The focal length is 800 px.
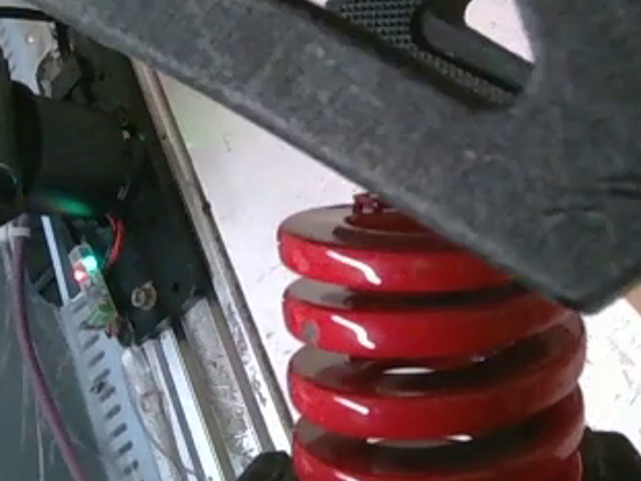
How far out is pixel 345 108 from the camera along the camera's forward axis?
2.73 inches

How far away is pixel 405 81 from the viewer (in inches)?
2.67

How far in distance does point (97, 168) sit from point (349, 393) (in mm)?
375

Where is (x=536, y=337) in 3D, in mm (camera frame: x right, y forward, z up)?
(23, 82, -10)

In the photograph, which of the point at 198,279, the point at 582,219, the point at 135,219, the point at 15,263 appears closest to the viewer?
the point at 582,219

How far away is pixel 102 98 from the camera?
466mm

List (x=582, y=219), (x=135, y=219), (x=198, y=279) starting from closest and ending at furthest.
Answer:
(x=582, y=219) → (x=198, y=279) → (x=135, y=219)

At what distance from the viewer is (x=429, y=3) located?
0.384ft

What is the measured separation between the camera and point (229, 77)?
0.071 meters

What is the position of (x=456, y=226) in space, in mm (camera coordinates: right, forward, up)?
(12, 70, 1)

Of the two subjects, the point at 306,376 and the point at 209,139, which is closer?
the point at 306,376

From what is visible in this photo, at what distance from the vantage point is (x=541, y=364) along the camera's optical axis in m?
0.079

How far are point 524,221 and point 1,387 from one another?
529mm

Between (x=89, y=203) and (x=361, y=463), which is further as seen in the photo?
(x=89, y=203)

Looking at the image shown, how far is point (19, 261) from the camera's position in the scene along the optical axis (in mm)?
513

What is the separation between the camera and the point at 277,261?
0.395 metres

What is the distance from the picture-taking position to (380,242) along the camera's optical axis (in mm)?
80

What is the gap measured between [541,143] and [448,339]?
0.82 inches

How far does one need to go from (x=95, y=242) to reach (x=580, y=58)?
0.425 meters

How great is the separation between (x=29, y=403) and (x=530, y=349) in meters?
0.487

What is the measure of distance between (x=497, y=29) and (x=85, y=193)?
0.762 ft

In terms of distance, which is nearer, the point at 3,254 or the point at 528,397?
the point at 528,397

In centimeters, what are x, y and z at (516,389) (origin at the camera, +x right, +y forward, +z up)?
(1.9, 7.6, -1.4)
